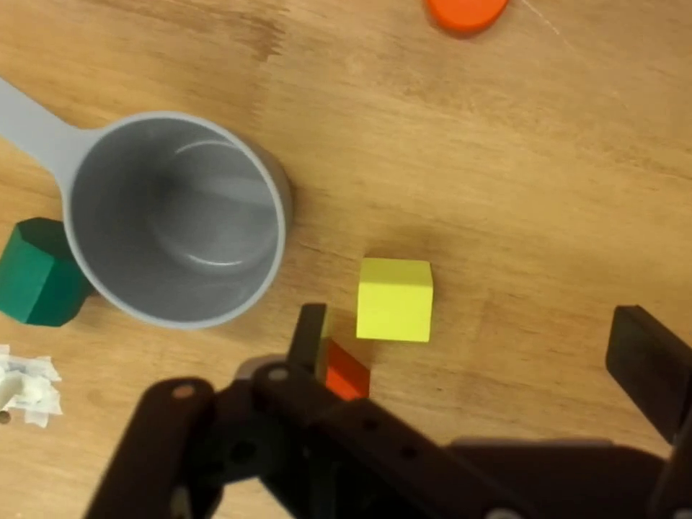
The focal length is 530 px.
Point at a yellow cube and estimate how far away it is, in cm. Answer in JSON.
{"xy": [395, 299], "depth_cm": 23.9}
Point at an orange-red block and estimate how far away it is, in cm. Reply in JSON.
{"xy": [347, 374], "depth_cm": 25.8}
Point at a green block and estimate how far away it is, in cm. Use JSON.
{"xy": [37, 277], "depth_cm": 23.4}
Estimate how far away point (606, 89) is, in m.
0.243
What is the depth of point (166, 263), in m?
0.257
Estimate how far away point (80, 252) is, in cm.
21.0
